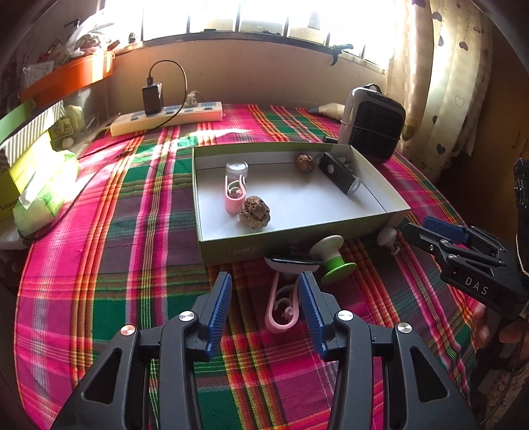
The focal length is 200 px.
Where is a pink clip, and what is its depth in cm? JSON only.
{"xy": [234, 190], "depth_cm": 21.5}
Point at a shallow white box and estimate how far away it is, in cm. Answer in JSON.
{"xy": [309, 209], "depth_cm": 22.7}
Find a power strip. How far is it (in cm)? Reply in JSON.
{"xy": [206, 112], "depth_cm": 36.0}
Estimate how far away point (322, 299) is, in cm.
9.0
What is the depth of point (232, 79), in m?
0.476
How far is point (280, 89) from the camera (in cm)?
52.5
